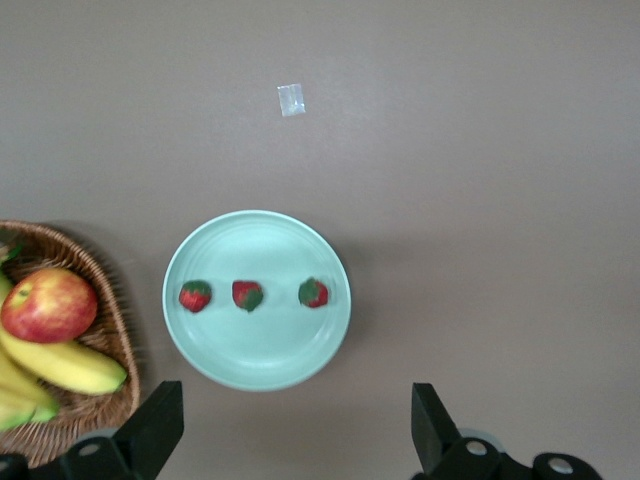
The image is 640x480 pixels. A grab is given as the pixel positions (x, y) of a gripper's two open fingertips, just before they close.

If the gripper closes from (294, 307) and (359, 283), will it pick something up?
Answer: Yes

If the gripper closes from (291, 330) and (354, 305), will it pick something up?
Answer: No

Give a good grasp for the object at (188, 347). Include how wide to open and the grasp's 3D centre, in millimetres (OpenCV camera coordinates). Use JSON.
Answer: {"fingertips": [[157, 299], [226, 296]], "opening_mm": 76, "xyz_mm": [-144, 59, 425]}

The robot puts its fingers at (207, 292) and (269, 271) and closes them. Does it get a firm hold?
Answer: No

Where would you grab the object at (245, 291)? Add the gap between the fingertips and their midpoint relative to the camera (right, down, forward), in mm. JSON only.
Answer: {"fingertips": [[223, 276], [270, 303]], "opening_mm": 59, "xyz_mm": [-83, 50, 423]}

